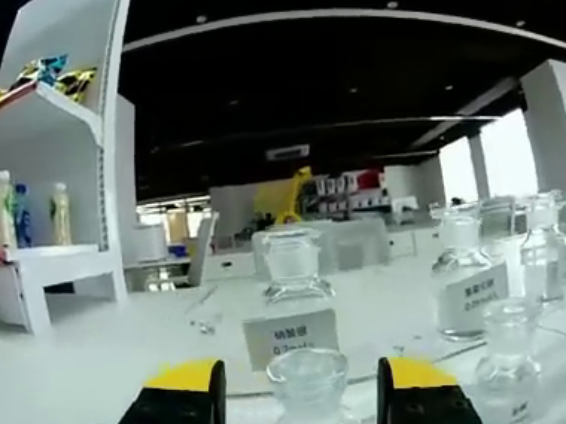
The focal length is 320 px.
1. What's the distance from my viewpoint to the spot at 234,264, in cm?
226.4 cm.
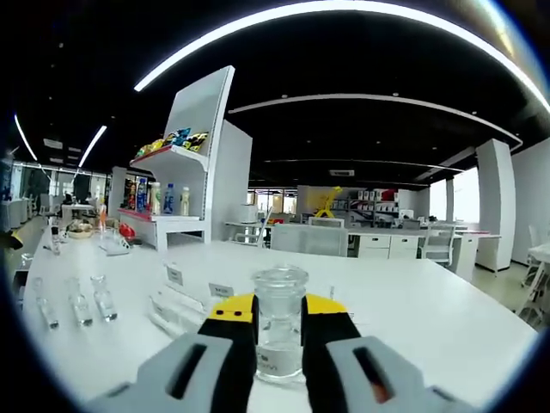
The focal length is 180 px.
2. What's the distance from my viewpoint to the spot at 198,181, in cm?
103.8 cm.
